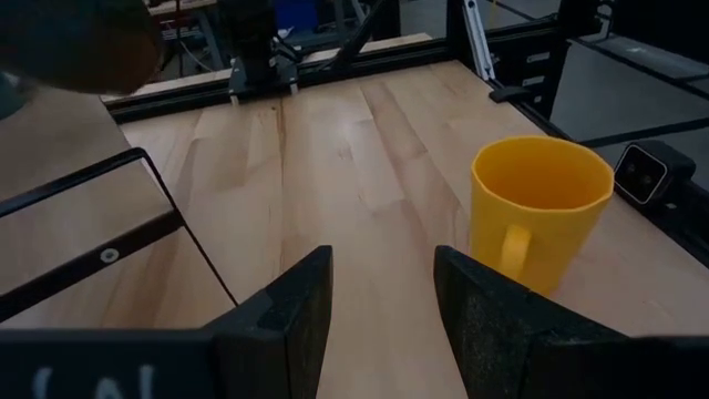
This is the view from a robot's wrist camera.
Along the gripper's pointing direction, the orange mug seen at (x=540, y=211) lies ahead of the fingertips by 0.10 m.
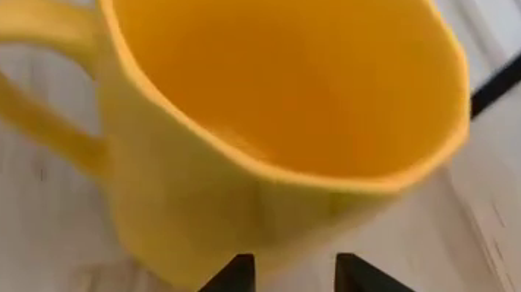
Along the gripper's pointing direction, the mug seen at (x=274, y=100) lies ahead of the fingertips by 0.07 m.
